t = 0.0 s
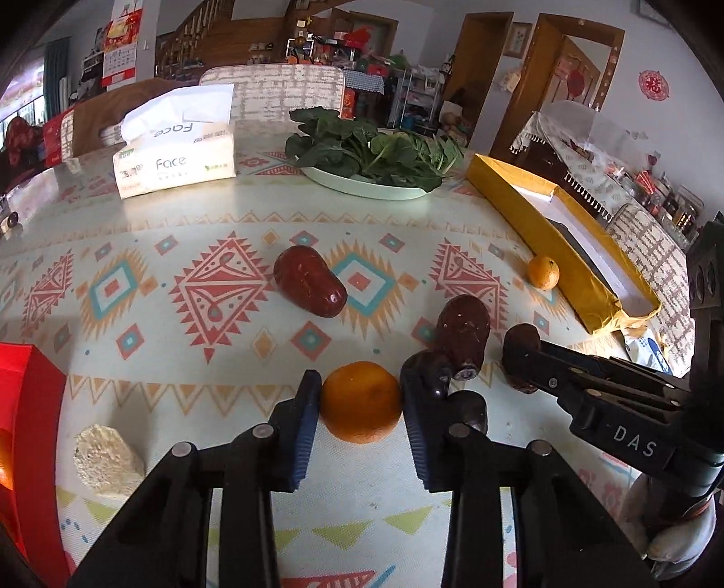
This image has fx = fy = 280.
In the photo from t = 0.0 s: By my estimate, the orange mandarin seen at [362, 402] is 10 centimeters from the camera.
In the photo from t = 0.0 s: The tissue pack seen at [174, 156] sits 20 centimeters from the camera.
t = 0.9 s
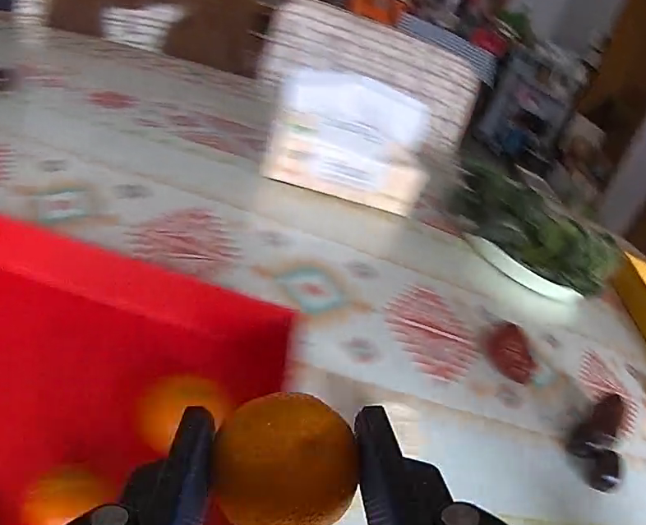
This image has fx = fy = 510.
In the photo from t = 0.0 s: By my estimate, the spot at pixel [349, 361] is 15 centimeters from the camera.
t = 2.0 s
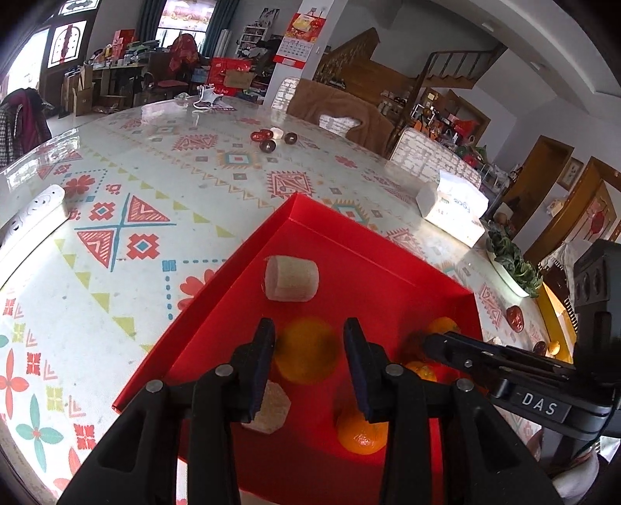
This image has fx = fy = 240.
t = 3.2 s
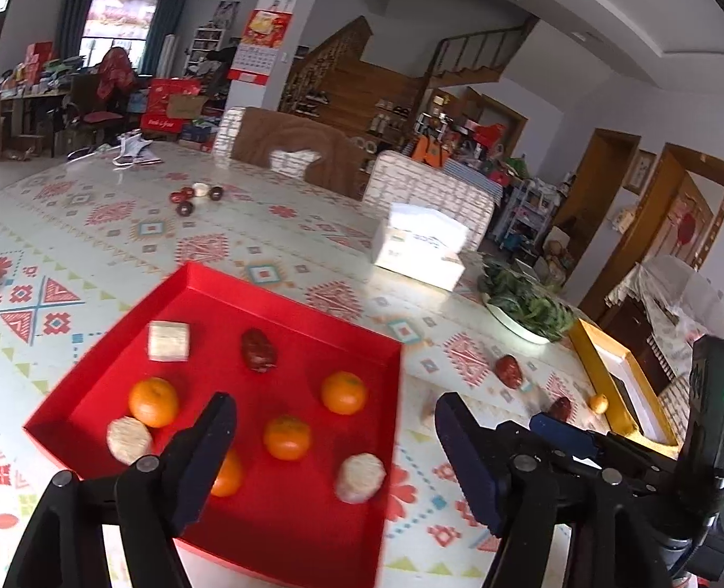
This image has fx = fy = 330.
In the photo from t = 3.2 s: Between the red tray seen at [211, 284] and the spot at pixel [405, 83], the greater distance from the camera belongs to the spot at pixel [405, 83].
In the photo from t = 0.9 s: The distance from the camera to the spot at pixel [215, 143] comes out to 48 centimeters.
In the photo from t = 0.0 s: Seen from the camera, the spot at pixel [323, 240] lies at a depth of 21 centimeters.
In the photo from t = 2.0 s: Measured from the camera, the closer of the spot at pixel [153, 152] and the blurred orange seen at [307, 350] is the blurred orange seen at [307, 350].
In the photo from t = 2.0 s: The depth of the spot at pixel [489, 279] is 36 centimeters.
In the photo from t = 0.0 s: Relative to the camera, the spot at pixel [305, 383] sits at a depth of 11 centimeters.
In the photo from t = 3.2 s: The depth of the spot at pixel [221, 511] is 16 centimeters.
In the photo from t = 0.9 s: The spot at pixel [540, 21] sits 425 centimeters from the camera.
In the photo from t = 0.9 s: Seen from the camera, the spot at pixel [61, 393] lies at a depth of 21 centimeters.
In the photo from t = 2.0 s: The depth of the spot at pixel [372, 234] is 23 centimeters.
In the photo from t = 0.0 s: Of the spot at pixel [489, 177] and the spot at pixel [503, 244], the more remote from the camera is the spot at pixel [489, 177].
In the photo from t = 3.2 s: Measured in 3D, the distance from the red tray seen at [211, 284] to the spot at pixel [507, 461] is 31 centimeters.
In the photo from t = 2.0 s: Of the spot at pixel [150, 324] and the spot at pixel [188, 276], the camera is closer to the spot at pixel [150, 324].
